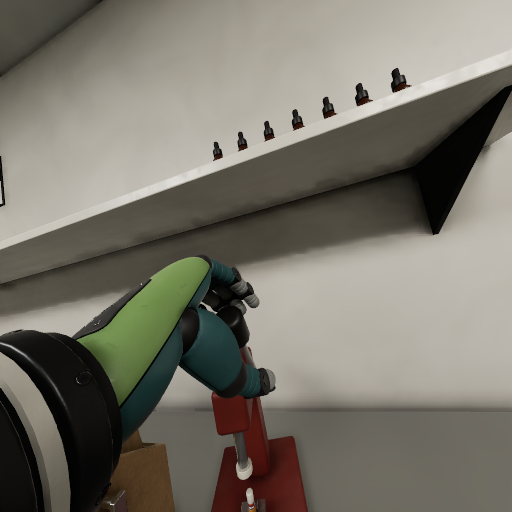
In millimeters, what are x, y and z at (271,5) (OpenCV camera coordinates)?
(48, -781, 575)

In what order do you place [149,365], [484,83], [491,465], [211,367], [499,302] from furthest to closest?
[499,302]
[491,465]
[484,83]
[211,367]
[149,365]

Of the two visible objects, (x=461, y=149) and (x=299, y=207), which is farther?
(x=299, y=207)

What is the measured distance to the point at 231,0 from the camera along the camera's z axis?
612 mm

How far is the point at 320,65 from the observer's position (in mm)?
531

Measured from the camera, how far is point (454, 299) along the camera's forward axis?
435 millimetres

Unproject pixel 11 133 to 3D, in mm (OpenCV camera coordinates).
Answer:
(-1201, -602, 907)

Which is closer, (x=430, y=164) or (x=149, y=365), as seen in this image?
(x=149, y=365)

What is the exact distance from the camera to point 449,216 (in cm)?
44.2

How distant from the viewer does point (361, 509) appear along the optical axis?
0.951 feet

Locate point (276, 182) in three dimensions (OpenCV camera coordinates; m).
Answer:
(0.045, -0.160, 0.402)

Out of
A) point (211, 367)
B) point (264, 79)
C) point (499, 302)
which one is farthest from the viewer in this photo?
point (264, 79)

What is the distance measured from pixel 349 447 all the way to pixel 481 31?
99.2 centimetres

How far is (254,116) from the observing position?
0.58 m

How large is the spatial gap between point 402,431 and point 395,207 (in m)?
0.51

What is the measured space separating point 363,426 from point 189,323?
56.7 centimetres

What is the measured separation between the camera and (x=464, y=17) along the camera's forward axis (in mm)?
446

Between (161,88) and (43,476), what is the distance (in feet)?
3.17

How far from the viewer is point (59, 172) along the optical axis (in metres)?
0.81

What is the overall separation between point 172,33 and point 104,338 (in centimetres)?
106.4

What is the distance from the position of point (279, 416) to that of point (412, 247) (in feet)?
1.85

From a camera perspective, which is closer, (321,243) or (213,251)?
(321,243)

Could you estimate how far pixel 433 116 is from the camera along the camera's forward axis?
0.28 meters
